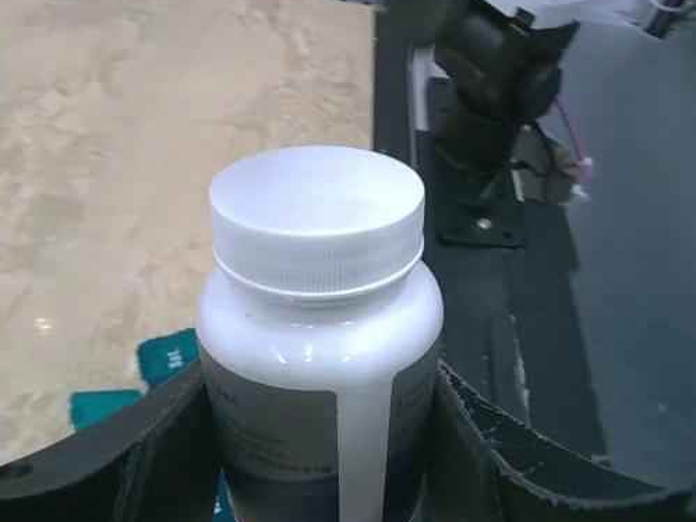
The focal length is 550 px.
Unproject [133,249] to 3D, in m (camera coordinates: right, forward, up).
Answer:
(-0.152, 0.387, 0.008)

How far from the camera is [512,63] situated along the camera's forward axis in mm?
347

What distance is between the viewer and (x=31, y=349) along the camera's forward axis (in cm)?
33.5

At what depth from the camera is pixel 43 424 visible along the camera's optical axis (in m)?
0.31

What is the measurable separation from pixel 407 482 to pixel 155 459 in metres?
0.06

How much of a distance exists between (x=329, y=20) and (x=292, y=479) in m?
0.57

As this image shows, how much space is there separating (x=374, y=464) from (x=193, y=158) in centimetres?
38.4

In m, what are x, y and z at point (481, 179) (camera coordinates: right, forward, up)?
(0.111, 0.452, 0.067)

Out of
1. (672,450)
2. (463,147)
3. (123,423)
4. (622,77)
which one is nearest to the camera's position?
(123,423)

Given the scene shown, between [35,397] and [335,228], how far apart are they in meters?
0.31

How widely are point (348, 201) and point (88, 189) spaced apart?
0.38 metres

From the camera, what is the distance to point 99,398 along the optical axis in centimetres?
28.6

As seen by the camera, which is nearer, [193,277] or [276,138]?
[193,277]

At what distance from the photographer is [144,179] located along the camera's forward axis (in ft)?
1.40

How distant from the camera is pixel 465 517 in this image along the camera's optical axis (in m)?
0.09

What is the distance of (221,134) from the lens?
0.47 meters

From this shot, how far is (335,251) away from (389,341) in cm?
2.0

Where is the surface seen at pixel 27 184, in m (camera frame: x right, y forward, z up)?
(-0.240, 0.408, 0.057)

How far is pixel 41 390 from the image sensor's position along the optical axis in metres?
0.32

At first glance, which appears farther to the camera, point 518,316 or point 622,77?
point 622,77

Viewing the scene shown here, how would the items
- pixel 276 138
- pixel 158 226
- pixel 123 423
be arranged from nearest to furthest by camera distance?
pixel 123 423 → pixel 158 226 → pixel 276 138

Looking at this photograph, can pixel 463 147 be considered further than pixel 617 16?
No

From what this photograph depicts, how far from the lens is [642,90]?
0.57m
